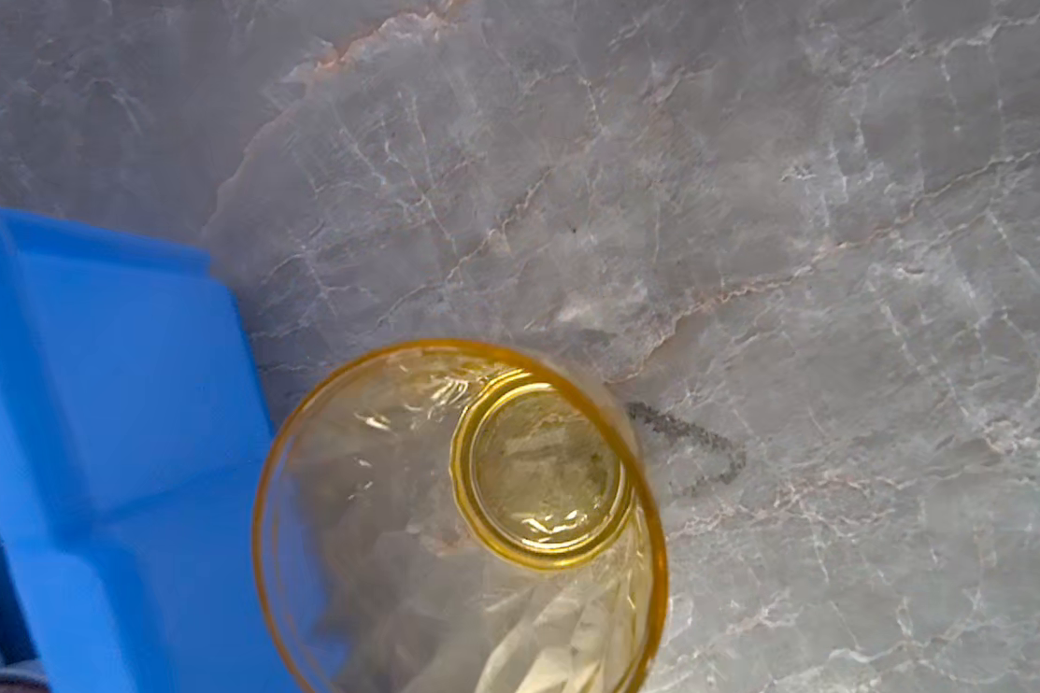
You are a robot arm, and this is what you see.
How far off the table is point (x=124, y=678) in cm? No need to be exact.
10

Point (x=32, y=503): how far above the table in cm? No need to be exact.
10

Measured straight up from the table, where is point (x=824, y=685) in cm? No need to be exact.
0

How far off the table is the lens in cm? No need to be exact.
20

